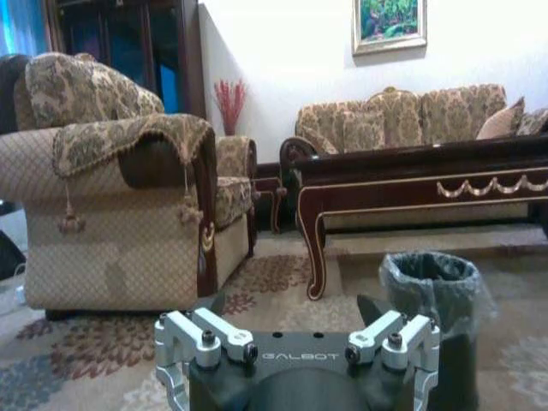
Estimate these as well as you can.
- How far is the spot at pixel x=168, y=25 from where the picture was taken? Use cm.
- 303 cm
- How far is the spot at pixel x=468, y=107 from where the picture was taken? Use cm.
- 269 cm
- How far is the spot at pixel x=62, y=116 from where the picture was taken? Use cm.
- 123 cm
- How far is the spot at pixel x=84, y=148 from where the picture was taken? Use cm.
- 105 cm
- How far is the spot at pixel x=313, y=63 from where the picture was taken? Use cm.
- 319 cm
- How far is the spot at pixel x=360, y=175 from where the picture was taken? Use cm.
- 123 cm
